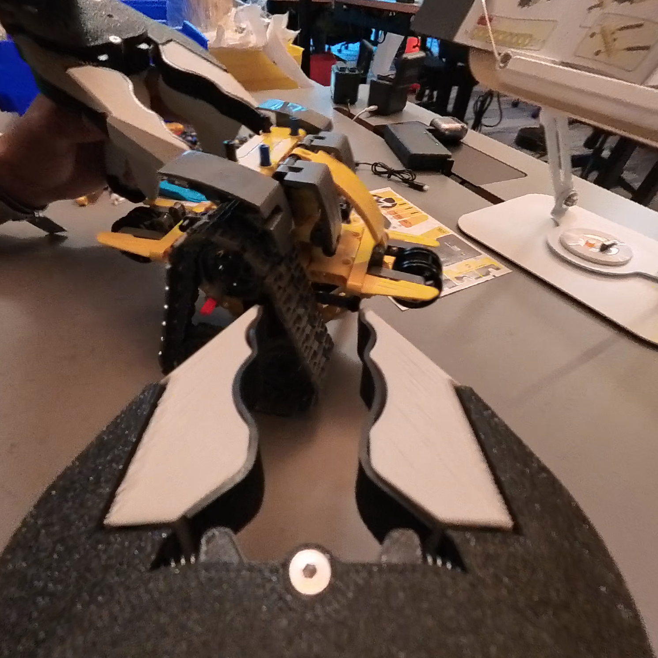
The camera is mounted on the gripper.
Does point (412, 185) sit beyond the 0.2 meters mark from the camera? Yes
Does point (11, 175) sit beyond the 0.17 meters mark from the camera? Yes
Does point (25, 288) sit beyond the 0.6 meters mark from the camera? No
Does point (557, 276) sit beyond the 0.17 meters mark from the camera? Yes
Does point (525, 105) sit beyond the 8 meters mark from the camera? No
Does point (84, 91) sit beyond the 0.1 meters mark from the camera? Yes
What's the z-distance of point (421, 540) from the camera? About 0.064 meters
